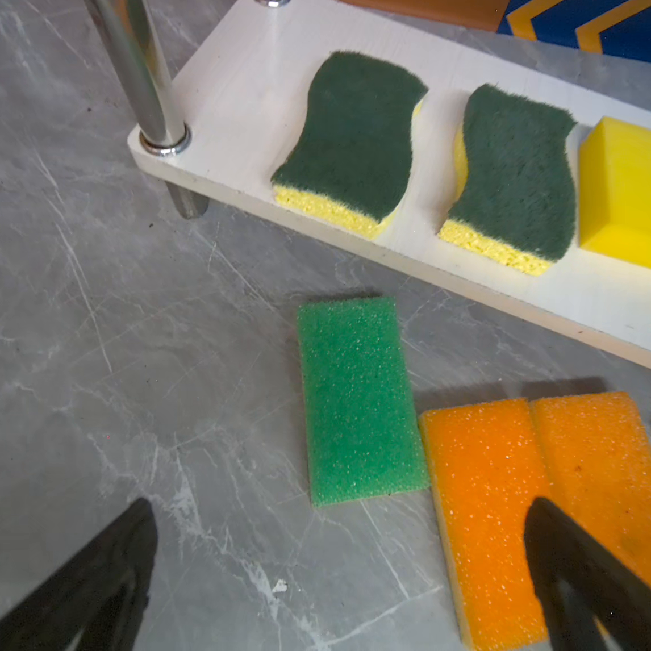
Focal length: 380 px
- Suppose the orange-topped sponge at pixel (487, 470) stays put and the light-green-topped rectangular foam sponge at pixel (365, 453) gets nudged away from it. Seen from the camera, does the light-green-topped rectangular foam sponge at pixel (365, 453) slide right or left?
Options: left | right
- left
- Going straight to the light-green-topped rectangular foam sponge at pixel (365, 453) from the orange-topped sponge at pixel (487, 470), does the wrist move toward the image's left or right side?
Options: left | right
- left
